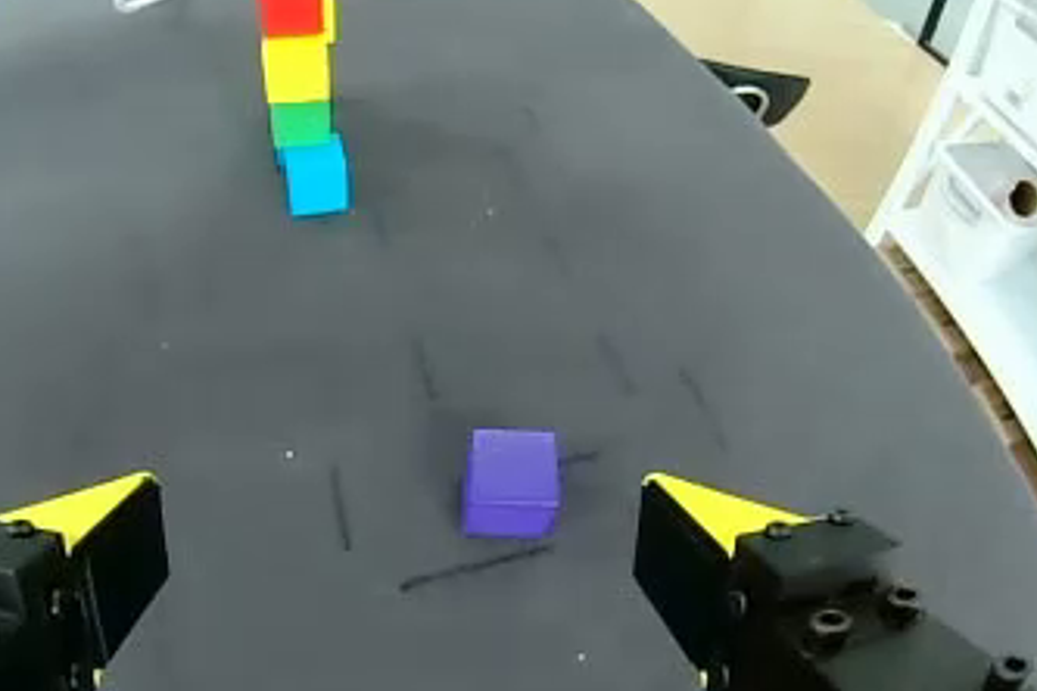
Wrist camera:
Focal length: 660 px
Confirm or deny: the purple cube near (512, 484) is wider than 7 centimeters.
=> nope
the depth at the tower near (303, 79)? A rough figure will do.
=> 31 centimeters
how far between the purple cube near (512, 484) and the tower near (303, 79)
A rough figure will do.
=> 21 centimeters
